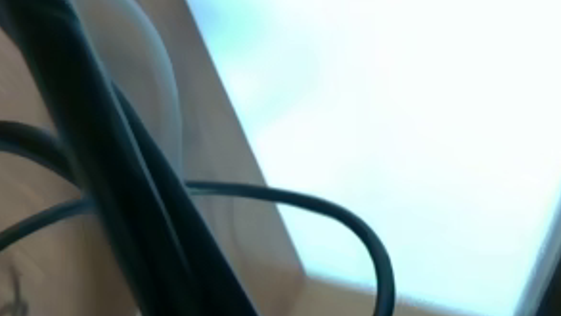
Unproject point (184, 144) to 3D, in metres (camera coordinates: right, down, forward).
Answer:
(-0.094, -0.012, 0.620)

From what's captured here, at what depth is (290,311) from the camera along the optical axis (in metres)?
1.061

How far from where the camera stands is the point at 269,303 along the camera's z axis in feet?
3.144

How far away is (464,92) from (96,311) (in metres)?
0.371

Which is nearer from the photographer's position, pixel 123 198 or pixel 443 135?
pixel 123 198

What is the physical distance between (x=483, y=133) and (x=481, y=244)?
24.0cm

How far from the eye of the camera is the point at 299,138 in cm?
70.4

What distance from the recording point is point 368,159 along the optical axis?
69.1 cm

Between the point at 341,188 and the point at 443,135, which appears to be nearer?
the point at 443,135

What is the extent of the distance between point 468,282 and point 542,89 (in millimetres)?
452

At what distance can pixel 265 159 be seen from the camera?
0.784 metres

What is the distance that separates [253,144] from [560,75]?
37.8 centimetres

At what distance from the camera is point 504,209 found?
67.2 centimetres

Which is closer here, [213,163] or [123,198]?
[123,198]

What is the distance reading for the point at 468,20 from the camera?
0.464m

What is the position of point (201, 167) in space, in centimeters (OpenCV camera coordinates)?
(-8.2, 1.1, 66.5)

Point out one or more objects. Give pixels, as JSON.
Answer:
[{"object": "black cord", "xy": [113, 161]}, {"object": "white cord", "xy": [167, 71]}]

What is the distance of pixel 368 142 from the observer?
660 mm
